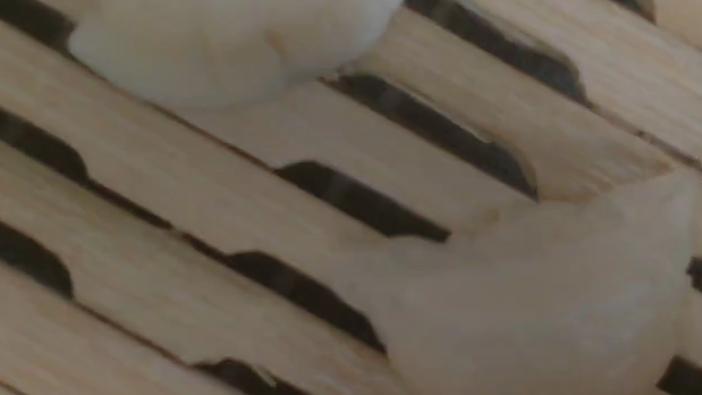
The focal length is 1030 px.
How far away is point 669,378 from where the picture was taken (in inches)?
5.64

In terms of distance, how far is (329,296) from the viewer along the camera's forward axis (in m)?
0.14

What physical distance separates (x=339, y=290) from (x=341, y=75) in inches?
1.16

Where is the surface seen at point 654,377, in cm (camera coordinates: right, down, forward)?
(4.1, 2.4, 13.8)

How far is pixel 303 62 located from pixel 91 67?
0.093 ft

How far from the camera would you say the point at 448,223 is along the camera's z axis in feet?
0.46

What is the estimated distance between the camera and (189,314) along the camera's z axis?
13.9cm

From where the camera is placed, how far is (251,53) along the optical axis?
133mm

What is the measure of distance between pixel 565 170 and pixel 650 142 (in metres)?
0.01

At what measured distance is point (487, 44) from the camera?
0.15 m

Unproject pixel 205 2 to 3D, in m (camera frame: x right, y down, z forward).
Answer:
(-0.018, -0.024, 0.128)

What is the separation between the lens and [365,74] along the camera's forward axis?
0.475ft

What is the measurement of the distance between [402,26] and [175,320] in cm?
5.1

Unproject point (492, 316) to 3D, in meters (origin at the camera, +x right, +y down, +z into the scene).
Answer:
(0.018, 0.015, 0.132)

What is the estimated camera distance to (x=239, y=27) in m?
0.13

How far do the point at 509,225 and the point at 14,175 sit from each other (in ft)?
0.22

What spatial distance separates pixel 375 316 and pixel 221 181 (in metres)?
0.03

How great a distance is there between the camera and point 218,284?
0.14m
